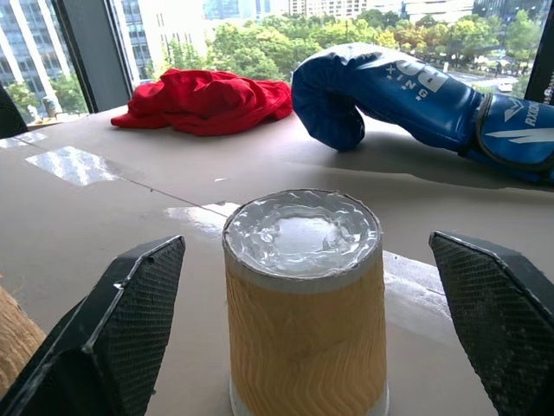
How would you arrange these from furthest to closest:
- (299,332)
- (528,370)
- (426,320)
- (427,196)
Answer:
(427,196), (426,320), (299,332), (528,370)

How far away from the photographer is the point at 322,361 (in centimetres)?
9.5

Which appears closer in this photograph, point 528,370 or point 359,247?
point 528,370

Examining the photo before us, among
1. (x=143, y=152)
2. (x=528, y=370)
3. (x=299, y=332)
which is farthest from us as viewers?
(x=143, y=152)

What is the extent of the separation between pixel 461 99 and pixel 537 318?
10.82 inches

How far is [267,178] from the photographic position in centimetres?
33.1

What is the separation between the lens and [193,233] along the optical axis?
10.22 inches

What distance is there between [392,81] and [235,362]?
27.2 centimetres

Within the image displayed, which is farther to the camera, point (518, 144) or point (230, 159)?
point (230, 159)

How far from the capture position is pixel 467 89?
0.288 metres

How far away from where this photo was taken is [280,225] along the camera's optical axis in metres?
0.112

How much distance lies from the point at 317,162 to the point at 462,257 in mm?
272

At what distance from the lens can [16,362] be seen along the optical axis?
147 mm

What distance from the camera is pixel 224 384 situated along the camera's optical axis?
14.6 centimetres

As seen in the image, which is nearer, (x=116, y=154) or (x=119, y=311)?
(x=119, y=311)

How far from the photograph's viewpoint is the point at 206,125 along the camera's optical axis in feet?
1.520

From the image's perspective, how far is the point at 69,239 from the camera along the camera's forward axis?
0.878 feet

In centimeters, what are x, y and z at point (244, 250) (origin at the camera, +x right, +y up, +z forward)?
(-0.7, -1.2, 9.9)

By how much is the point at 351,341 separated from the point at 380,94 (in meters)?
0.256

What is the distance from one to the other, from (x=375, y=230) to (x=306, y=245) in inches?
0.84

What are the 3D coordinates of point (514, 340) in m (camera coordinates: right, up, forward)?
(0.047, -0.025, 0.066)

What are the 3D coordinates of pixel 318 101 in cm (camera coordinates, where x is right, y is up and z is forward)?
(4.6, 10.2, 32.9)
